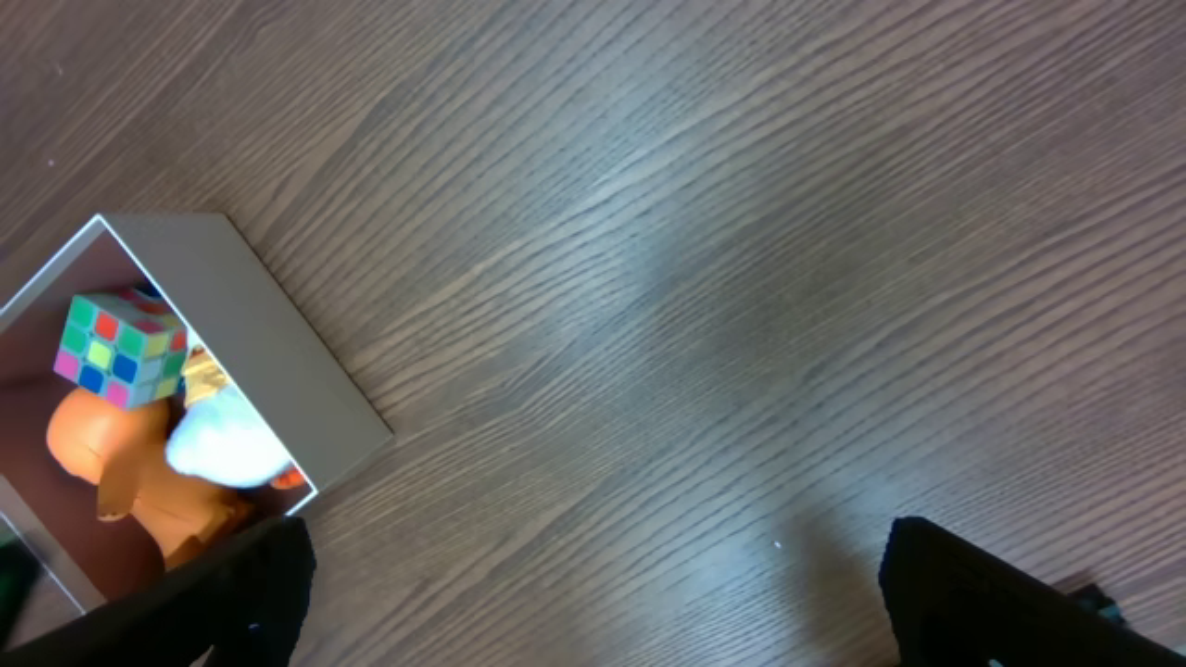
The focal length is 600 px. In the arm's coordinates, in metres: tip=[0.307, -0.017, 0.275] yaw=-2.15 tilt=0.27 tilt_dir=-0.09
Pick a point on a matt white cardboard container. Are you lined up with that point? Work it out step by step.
Matt white cardboard container: at (175, 249)
Spot straight below the gripper: (649, 300)
Gap right in the picture ≈ -0.273 m
Gap up in the picture ≈ 0.032 m
Picture right, in the arm's axes = (cos(yaw), sin(yaw)) = (cos(-2.15), sin(-2.15)) = (-0.547, -0.837)
Picture up, in the arm's axes = (-sin(yaw), cos(yaw)) = (0.837, -0.547)
Move = gap right * picture right + gap up * picture up = -0.273 * (-0.547, -0.837) + 0.032 * (0.837, -0.547) = (0.176, 0.211) m
New position = tip + move = (0.307, -0.017) + (0.176, 0.211) = (0.483, 0.194) m
Distance to move = sqrt(0.176^2 + 0.211^2) = 0.275 m
Lined up (within 0.02 m)? 0.275 >= 0.02, so no
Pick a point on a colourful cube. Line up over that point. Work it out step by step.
Colourful cube: at (121, 352)
Spot straight below the gripper: (649, 300)
Gap right in the picture ≈ -0.324 m
Gap up in the picture ≈ -0.034 m
Picture right, in the arm's axes = (cos(yaw), sin(yaw)) = (cos(-2.15), sin(-2.15)) = (-0.547, -0.837)
Picture up, in the arm's axes = (-sin(yaw), cos(yaw)) = (0.837, -0.547)
Move = gap right * picture right + gap up * picture up = -0.324 * (-0.547, -0.837) + (-0.034) * (0.837, -0.547) = (0.149, 0.290) m
New position = tip + move = (0.307, -0.017) + (0.149, 0.290) = (0.456, 0.273) m
Distance to move = sqrt(0.149^2 + 0.290^2) = 0.326 m
Lined up before the move (within 0.02 m)? 0.326 >= 0.02, so no
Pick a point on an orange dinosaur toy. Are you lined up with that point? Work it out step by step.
Orange dinosaur toy: at (104, 438)
Spot straight below the gripper: (649, 300)
Gap right in the picture ≈ -0.348 m
Gap up in the picture ≈ -0.093 m
Picture right, in the arm's axes = (cos(yaw), sin(yaw)) = (cos(-2.15), sin(-2.15)) = (-0.547, -0.837)
Picture up, in the arm's axes = (-sin(yaw), cos(yaw)) = (0.837, -0.547)
Move = gap right * picture right + gap up * picture up = -0.348 * (-0.547, -0.837) + (-0.093) * (0.837, -0.547) = (0.113, 0.342) m
New position = tip + move = (0.307, -0.017) + (0.113, 0.342) = (0.420, 0.325) m
Distance to move = sqrt(0.113^2 + 0.342^2) = 0.360 m
Lined up (within 0.02 m)? 0.360 >= 0.02, so no
